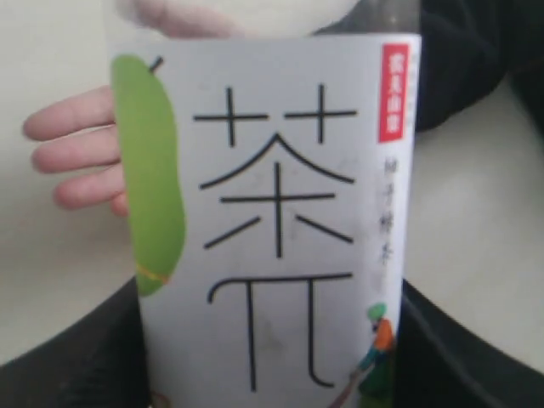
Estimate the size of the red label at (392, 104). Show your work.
True size ≈ 1.6 cm
Edges: (391, 141), (396, 44)
Apparent size = sqrt((396 - 391)^2 + (141 - 44)^2) = 97 px
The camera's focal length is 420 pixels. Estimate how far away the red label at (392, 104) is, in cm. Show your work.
Distance from the camera = focal length * true size / apparent size = 420 * 1.6 / 97 = 6.9 cm
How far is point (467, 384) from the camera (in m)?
0.066
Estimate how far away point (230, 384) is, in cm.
8.5
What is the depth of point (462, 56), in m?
0.349
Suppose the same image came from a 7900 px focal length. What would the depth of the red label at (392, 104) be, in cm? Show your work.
Distance from the camera = focal length * true size / apparent size = 7900 * 1.6 / 97 = 130.3 cm
